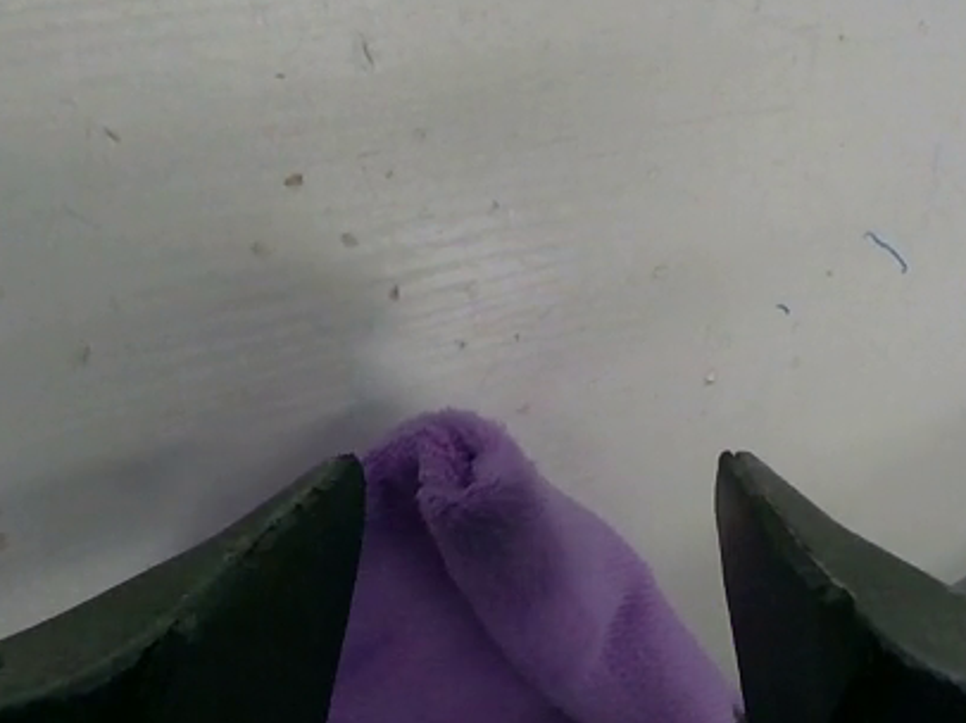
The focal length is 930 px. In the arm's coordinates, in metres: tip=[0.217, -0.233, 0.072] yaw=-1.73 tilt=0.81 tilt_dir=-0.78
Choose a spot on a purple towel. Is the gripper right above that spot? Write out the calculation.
Purple towel: at (534, 671)
Going straight down, the gripper lands at: (396, 369)
Error right in the picture ≈ 0.016 m
Error up in the picture ≈ -0.061 m
Picture right, in the arm's axes = (cos(yaw), sin(yaw)) = (cos(-1.73), sin(-1.73)) = (-0.159, -0.987)
Picture up, in the arm's axes = (-sin(yaw), cos(yaw)) = (0.987, -0.159)
Move = error right × picture right + error up × picture up = 0.016 × (-0.159, -0.987) + (-0.061) × (0.987, -0.159) = (-0.063, -0.006) m
Target = tip + move = (0.217, -0.233) + (-0.063, -0.006) = (0.154, -0.239) m
Length of the move = √((-0.063)² + (-0.006)²) = 0.063 m
Lined up (within 0.02 m)? 0.063 ≥ 0.02, so no
